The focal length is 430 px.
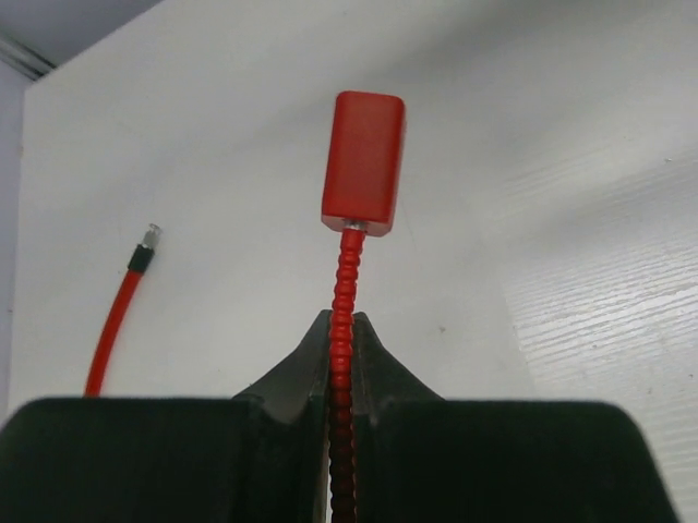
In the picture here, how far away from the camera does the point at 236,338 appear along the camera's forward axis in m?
0.357

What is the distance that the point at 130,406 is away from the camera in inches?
1.33

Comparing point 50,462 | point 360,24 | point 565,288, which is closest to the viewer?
point 50,462

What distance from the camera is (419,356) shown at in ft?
0.974

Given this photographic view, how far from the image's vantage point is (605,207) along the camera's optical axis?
275 mm

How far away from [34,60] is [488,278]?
0.690m

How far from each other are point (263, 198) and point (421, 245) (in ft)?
0.504

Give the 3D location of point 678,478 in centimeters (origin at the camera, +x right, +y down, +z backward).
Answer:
(17.9, 11.5, -22.9)

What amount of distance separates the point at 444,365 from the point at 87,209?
42.3 centimetres

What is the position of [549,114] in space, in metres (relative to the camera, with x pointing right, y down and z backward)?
(0.143, -0.110, -0.304)

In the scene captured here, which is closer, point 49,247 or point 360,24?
point 360,24

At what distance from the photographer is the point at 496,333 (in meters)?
0.281

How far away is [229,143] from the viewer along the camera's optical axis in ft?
1.359

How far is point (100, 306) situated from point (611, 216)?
456 mm

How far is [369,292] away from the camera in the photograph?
322 mm

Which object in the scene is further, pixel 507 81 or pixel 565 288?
pixel 507 81

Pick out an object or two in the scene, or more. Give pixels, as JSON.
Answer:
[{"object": "red ribbed cable", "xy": [344, 294]}]

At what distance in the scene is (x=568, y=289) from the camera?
0.891 feet
